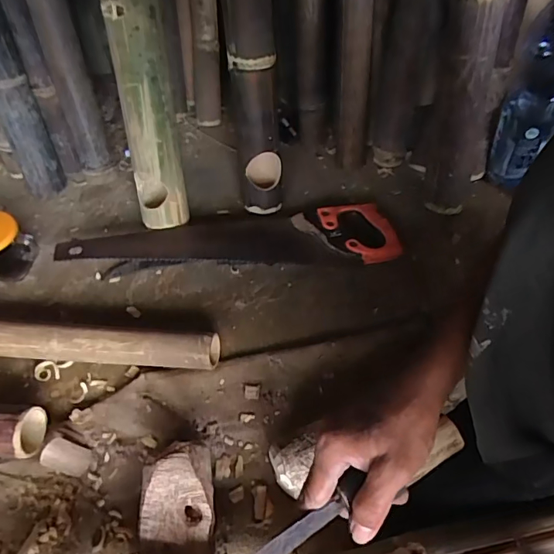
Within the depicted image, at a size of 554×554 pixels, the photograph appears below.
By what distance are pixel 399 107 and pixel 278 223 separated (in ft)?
0.952

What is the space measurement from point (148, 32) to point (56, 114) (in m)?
0.281

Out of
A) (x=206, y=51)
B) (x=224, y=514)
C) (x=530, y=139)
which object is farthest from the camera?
(x=206, y=51)

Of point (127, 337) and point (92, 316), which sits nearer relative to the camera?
point (127, 337)

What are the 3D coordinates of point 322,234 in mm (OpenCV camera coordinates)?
(70, -66, 698)

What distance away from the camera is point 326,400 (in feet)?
1.929

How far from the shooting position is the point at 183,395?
1.951 feet

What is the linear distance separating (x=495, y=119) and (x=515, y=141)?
0.057 metres

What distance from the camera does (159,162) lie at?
0.643 meters

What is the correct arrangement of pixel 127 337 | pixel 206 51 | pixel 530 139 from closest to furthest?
1. pixel 127 337
2. pixel 530 139
3. pixel 206 51

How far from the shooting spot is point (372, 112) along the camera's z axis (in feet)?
2.471

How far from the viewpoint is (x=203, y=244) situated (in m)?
0.673

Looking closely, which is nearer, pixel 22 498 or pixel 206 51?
pixel 22 498

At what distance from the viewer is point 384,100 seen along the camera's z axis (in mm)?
745

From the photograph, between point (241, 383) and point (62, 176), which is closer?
point (241, 383)

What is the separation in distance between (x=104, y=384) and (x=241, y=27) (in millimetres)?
503

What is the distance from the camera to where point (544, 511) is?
457mm

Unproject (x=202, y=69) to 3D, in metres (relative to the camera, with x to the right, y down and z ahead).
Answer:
(-0.141, -0.394, 0.856)

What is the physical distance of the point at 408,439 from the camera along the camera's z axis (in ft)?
1.150

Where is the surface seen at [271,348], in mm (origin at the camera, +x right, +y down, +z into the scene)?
(-6, 97, 629)

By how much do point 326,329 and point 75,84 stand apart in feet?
1.742

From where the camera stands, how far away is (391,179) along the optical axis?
80.0cm

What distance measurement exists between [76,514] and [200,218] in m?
0.434
